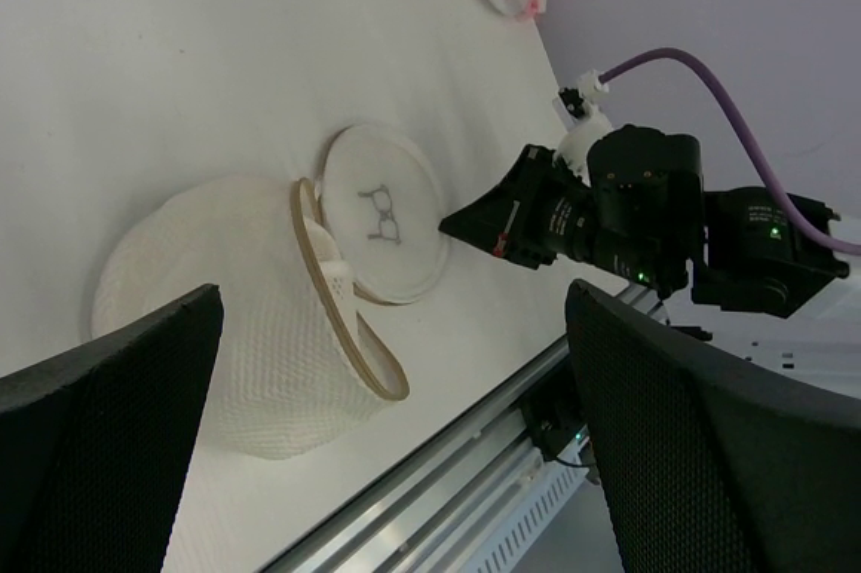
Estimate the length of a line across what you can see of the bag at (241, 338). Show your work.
True size ≈ 17.3 cm
Endpoints: (172, 198), (298, 453)
Size in the image = sqrt((298 - 172)^2 + (453 - 198)^2) = 284 px
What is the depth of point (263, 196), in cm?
33.8
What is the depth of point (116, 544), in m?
0.093
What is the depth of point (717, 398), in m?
0.077
